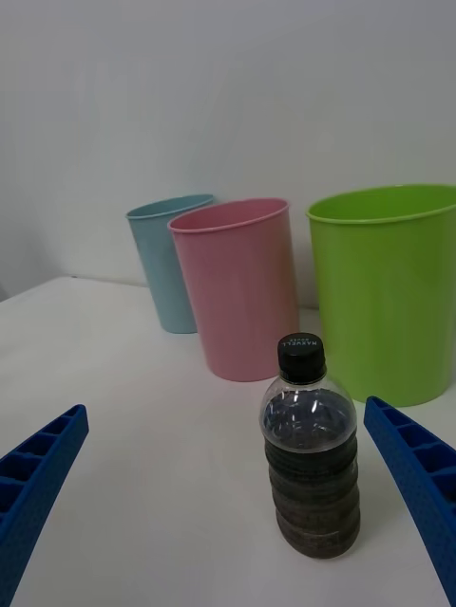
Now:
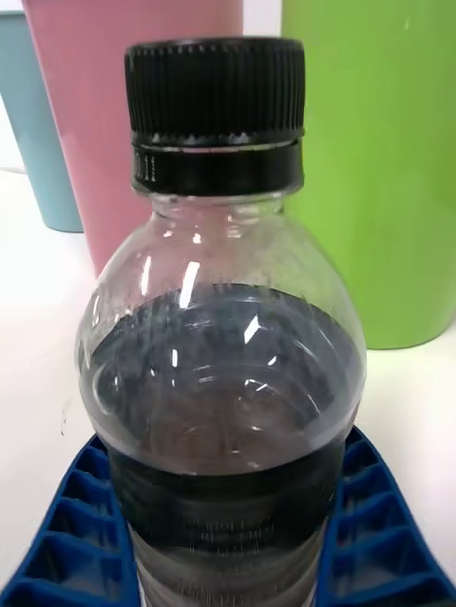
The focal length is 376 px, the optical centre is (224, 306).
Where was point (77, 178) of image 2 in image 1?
[199, 312]
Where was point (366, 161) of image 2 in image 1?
[366, 304]
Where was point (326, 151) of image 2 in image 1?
[344, 298]
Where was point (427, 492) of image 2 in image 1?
hidden
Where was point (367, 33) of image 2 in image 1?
[354, 250]
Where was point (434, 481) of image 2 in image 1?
hidden
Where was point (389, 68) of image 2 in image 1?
[368, 264]
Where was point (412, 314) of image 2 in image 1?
[415, 383]
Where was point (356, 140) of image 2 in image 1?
[359, 295]
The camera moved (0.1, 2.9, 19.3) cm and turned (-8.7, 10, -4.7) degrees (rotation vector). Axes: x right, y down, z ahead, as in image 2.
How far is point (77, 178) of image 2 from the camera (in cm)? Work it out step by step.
In image 1: (199, 312)
Lens distortion: small
With the camera's turn undone = (199, 312) rotated by (8.7, -10, 4.7) degrees = (133, 249)
Disparity in y = 249 − 178 = 71 px
Pixels from centre = 249 − 306 = -57 px
Depth = (focal length × move down − pixels from centre × move ahead) / disparity = (376 × 2.9 − (-57) × 19.3) / 71 = (1090.4 − (-1100.1)) / 71 = 2190.5 / 71 = 30.9 cm
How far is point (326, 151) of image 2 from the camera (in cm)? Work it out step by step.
In image 1: (344, 298)
Lens distortion: small
With the camera's turn undone = (344, 298) rotated by (8.7, -10, 4.7) degrees = (278, 249)
Disparity in y = 249 − 151 = 98 px
Pixels from centre = 249 − 306 = -57 px
Depth = (focal length × move down − pixels from centre × move ahead) / disparity = (376 × 2.9 − (-57) × 19.3) / 98 = (1090.4 − (-1100.1)) / 98 = 2190.5 / 98 = 22.4 cm
